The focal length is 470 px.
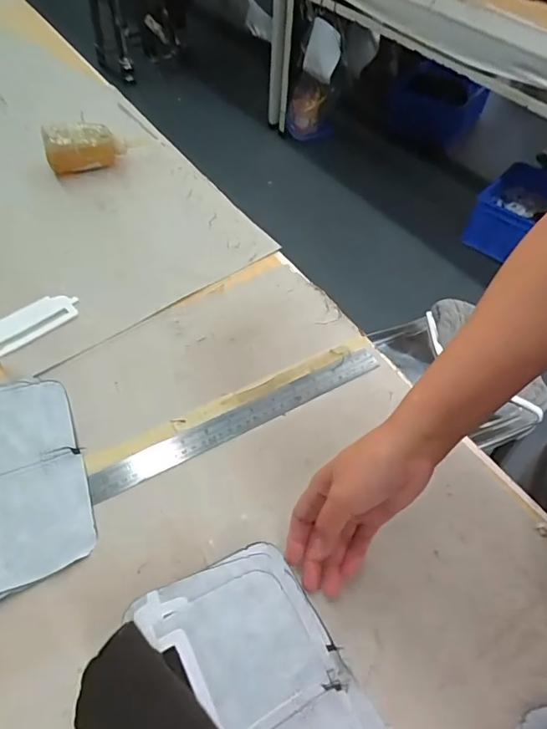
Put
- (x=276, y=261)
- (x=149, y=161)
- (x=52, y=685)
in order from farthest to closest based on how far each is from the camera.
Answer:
(x=149, y=161) > (x=276, y=261) > (x=52, y=685)

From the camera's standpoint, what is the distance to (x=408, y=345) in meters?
0.885

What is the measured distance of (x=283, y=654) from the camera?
34.7cm

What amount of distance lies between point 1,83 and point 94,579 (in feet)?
2.624

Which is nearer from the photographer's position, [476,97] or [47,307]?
[47,307]

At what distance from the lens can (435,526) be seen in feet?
1.377

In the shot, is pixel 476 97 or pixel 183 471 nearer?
pixel 183 471

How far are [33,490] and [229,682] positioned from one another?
9.19 inches

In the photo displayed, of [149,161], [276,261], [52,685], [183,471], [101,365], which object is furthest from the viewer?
[149,161]

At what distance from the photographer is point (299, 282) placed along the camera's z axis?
585 millimetres

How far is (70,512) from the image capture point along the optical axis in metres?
0.413

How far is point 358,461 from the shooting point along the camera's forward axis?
1.096 feet

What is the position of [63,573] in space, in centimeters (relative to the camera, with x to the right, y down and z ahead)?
(-17.4, 17.4, 38.9)

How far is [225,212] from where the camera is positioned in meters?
0.653

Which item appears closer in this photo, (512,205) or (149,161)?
(149,161)

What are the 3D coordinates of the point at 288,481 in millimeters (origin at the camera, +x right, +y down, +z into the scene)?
(15, 110, 439)

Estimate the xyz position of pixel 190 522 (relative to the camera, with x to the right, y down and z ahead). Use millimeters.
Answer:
(-74, 141, 417)

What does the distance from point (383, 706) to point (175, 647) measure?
15.8cm

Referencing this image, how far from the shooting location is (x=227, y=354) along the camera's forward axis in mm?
531

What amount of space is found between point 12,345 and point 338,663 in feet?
1.474

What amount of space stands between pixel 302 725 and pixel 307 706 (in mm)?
11

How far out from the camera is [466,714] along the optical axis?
342 mm

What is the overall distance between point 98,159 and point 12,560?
55.8 cm
